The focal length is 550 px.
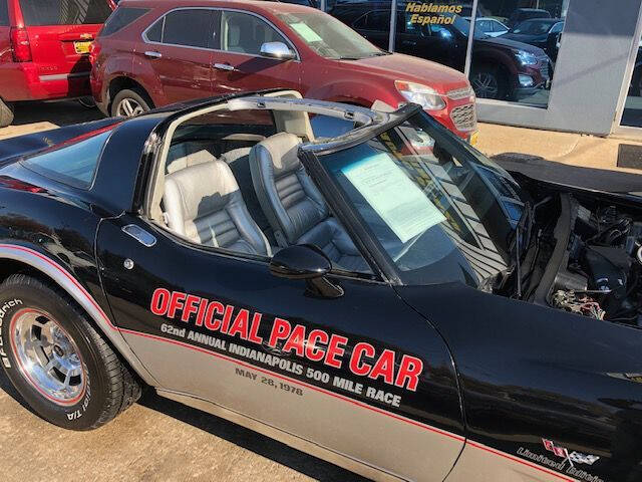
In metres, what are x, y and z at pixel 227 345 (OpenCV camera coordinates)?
(-0.34, 0.38, 2.02)

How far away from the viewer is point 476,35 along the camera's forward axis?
8.49m

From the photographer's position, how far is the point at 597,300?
6.82 feet

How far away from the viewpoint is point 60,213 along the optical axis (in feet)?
7.60

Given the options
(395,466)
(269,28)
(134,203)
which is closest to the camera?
(395,466)

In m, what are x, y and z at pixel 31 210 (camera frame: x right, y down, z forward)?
(-1.25, -0.13, 2.38)

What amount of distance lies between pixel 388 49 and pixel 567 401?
8.42m

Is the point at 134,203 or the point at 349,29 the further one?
the point at 349,29

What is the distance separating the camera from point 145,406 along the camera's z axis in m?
2.75

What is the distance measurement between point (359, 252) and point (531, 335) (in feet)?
2.03

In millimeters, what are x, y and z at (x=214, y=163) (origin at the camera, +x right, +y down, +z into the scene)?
(-534, -388, 2756)

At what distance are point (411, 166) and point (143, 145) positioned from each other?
44.7 inches

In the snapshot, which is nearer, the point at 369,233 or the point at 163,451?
the point at 369,233

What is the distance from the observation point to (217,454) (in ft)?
8.07

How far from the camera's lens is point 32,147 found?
10.7 feet

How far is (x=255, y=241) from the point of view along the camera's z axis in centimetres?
271

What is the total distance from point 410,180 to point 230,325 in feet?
3.07

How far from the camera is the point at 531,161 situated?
6680mm

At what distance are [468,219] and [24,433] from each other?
2253mm

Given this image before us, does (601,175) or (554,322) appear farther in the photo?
(601,175)

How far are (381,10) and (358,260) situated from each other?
7.87 m

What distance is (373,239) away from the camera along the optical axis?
6.33 ft

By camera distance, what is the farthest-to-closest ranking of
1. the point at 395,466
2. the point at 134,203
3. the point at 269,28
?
the point at 269,28 → the point at 134,203 → the point at 395,466
